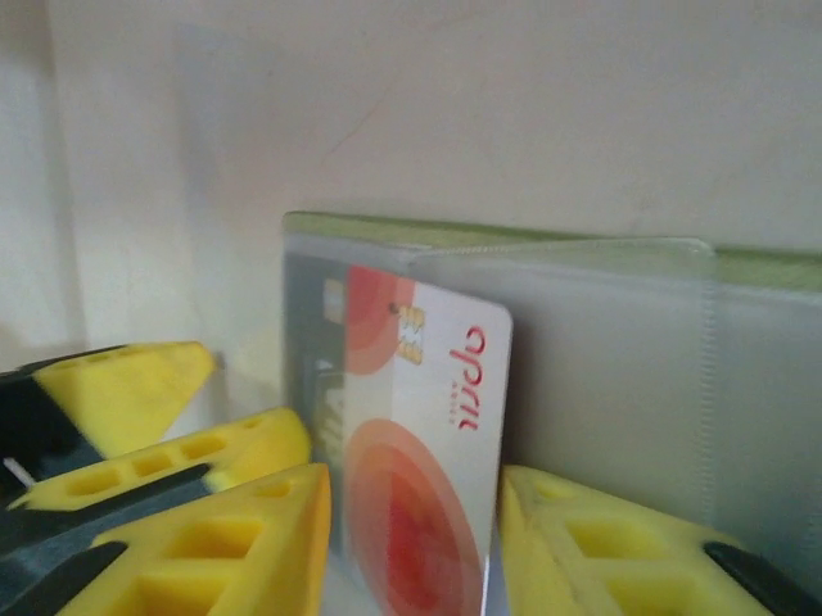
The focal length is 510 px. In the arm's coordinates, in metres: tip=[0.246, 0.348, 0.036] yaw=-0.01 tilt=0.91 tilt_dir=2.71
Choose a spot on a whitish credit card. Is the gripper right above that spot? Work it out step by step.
Whitish credit card: pixel (430, 436)
Spot straight below the gripper: (455, 471)
Gap right in the image ~ -0.008 m
Gap up in the image ~ 0.005 m
Image right, in the arm's axes = (cos(yaw), sin(yaw)) = (cos(-0.01), sin(-0.01)) = (1.000, -0.010)
Image up, in the arm's axes = (-sin(yaw), cos(yaw)) = (0.010, 1.000)
Move = gap right * image right + gap up * image up = -0.008 * (1.000, -0.010) + 0.005 * (0.010, 1.000) = (-0.008, 0.005) m
Target = tip + move = (0.246, 0.348) + (-0.008, 0.005) = (0.238, 0.353) m
Length of the move = sqrt((-0.008)**2 + 0.005**2) = 0.009 m
Lined up (within 0.02 m)? 0.009 < 0.02, so yes
